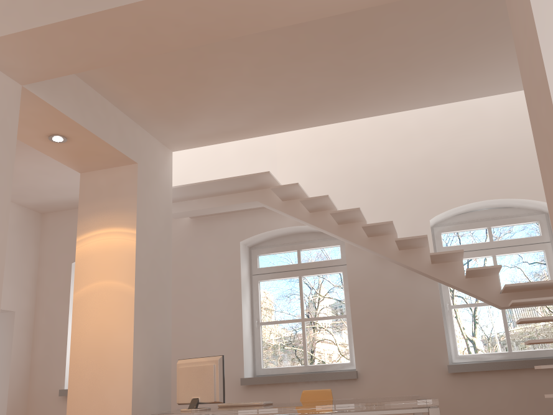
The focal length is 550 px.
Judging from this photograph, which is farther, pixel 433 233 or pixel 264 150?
pixel 264 150

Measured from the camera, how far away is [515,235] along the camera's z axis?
789cm

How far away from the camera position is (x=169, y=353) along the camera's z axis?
5349mm

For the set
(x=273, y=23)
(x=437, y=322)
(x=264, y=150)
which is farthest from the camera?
(x=264, y=150)

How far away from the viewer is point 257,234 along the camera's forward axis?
680 centimetres

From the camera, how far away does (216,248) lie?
22.7 feet

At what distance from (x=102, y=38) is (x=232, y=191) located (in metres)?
2.99

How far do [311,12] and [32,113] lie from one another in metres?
2.34

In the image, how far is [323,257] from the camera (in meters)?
8.64

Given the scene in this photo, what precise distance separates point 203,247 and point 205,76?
2.85 meters

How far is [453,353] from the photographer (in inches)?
239

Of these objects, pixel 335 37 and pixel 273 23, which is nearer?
pixel 273 23

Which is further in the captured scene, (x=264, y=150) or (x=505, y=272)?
(x=505, y=272)

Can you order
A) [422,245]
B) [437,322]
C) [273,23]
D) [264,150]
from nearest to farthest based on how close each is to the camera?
[273,23]
[422,245]
[437,322]
[264,150]

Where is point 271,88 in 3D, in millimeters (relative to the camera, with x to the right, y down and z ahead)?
(-43, -1044, 4841)

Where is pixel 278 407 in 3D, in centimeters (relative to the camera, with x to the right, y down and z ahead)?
(1, 147, 403)

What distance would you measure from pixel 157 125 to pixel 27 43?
2044mm

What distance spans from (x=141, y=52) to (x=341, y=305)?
18.7 ft

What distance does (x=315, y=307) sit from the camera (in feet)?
27.8

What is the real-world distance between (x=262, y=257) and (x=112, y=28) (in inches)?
235

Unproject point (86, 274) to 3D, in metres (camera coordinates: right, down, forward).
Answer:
(-1.74, 0.62, 5.10)

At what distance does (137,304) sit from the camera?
4915 millimetres

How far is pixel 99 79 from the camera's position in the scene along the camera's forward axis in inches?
181
